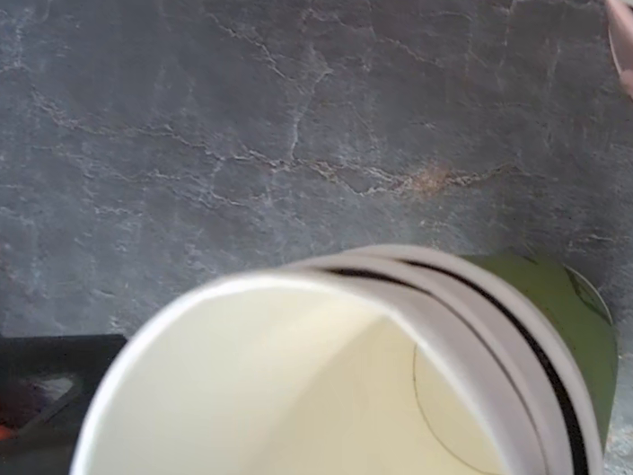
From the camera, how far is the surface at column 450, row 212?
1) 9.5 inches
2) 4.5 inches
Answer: 1
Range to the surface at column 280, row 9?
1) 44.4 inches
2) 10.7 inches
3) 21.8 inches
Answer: 2
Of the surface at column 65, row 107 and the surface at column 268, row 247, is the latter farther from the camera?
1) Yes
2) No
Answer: 2
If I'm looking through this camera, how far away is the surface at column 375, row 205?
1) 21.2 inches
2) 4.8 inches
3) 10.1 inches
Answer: 3
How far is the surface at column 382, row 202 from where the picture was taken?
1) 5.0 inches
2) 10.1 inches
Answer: 2
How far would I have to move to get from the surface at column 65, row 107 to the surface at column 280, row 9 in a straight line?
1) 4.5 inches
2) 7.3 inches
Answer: 1
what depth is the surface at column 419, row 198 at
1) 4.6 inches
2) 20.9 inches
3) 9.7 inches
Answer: 3
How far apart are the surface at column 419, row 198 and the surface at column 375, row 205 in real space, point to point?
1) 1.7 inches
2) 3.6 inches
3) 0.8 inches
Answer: 3
